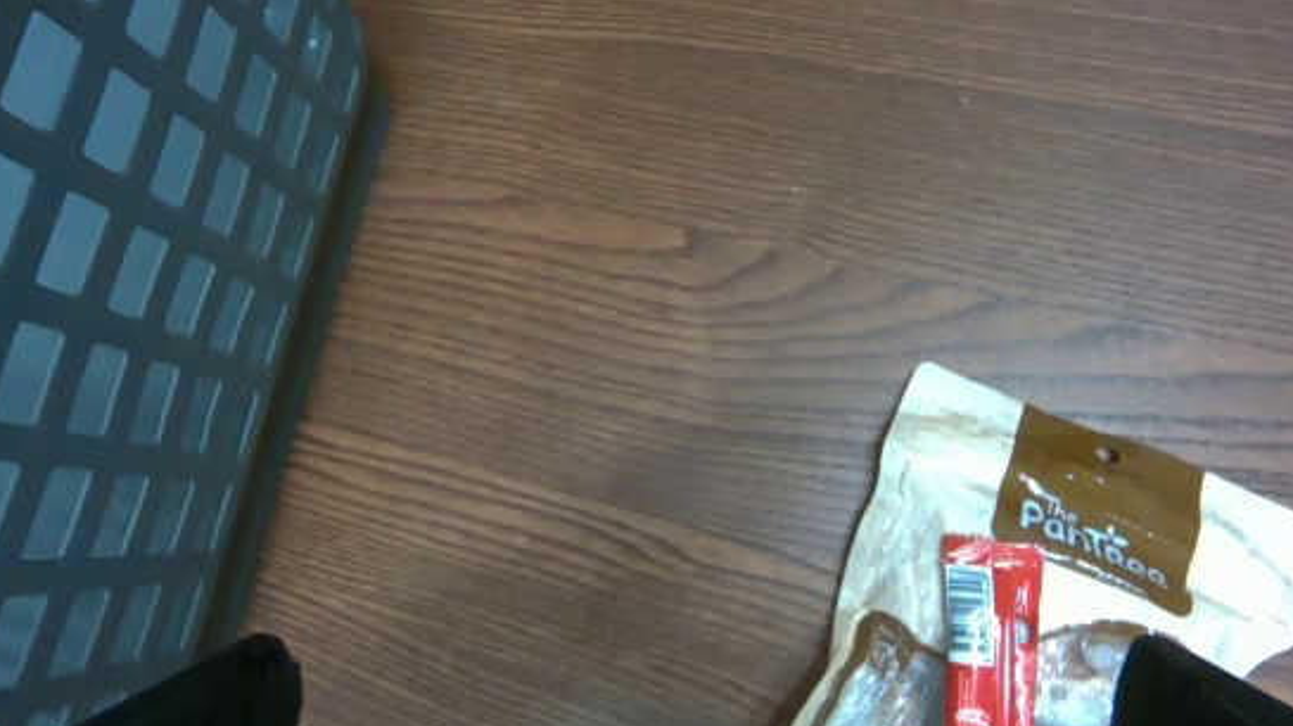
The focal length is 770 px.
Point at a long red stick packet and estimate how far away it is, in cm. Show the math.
Position in the image: (990, 568)
Edge pixels: (948, 684), (1036, 685)
Span in pixels = √((1036 − 948)² + (685 − 684)²) = 88 px
Real span ≈ 2.9 cm
Distance = focal length × real span ÷ span in pixels = 770 × 2.9 ÷ 88 = 25.4 cm
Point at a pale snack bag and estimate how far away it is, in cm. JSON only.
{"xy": [1180, 558], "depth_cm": 26.8}
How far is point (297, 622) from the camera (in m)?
0.329
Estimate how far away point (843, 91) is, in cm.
34.0
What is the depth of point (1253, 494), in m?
0.286
